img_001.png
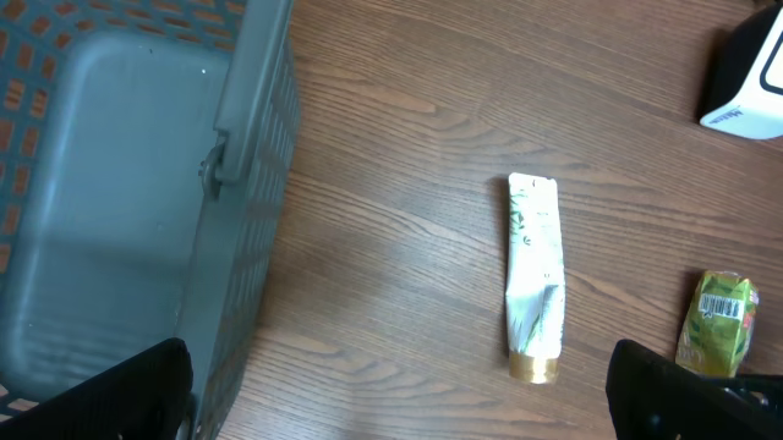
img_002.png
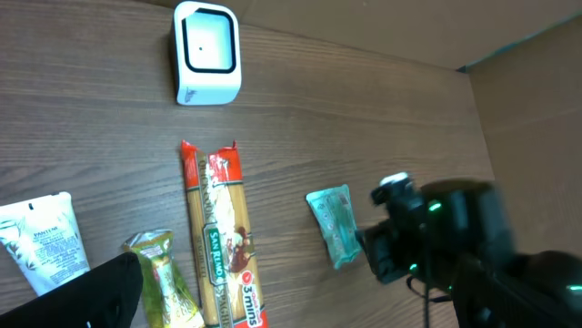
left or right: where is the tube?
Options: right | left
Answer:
left
